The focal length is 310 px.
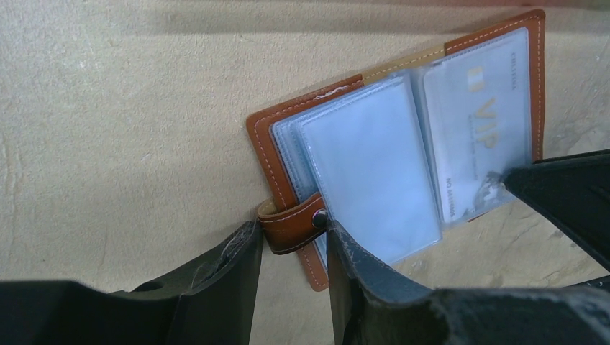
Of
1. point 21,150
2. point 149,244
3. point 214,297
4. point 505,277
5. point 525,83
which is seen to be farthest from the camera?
point 505,277

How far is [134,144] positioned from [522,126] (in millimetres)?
196

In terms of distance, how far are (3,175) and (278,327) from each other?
0.146 metres

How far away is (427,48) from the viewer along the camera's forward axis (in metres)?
0.151

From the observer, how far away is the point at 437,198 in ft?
0.551

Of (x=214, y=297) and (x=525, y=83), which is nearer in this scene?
(x=214, y=297)

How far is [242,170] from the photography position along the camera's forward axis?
0.143 m

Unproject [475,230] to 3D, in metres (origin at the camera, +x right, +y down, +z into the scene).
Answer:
(0.109, 0.036, 0.201)

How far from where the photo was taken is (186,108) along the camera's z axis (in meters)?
0.128

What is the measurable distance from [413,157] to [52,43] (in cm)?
15.5

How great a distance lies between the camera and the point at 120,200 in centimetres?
13.2

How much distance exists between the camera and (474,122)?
0.521 feet

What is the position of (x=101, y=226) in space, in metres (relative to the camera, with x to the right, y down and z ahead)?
(-0.090, 0.022, 0.132)

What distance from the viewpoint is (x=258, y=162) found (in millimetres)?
144

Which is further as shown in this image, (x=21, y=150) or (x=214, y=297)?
(x=21, y=150)

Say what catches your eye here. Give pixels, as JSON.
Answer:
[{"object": "clear sleeves", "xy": [367, 172]}]

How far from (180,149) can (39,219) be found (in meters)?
0.062

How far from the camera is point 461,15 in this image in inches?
5.95
